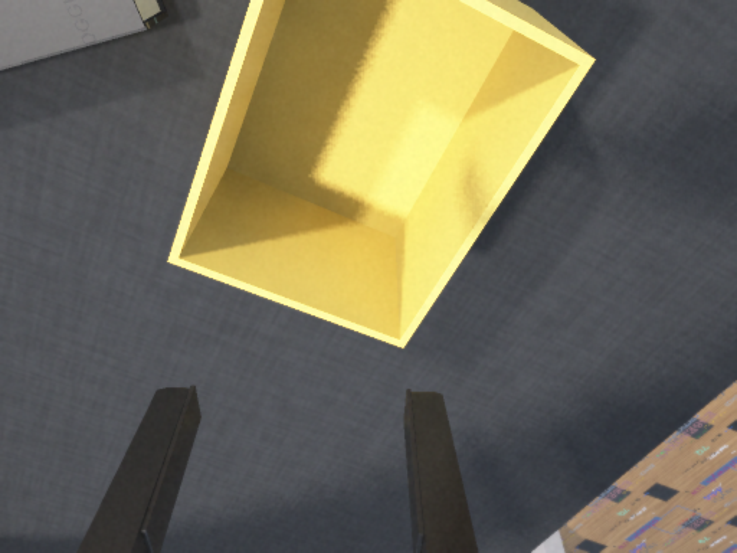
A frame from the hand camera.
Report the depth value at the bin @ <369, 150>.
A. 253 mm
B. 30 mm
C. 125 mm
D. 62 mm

A. 253 mm

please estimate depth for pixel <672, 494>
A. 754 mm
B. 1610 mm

B. 1610 mm

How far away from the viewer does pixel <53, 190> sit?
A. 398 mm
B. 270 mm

B. 270 mm

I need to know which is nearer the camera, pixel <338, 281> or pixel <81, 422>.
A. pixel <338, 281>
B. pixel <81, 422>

A. pixel <338, 281>

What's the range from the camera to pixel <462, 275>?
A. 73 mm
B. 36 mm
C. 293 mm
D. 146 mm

C. 293 mm

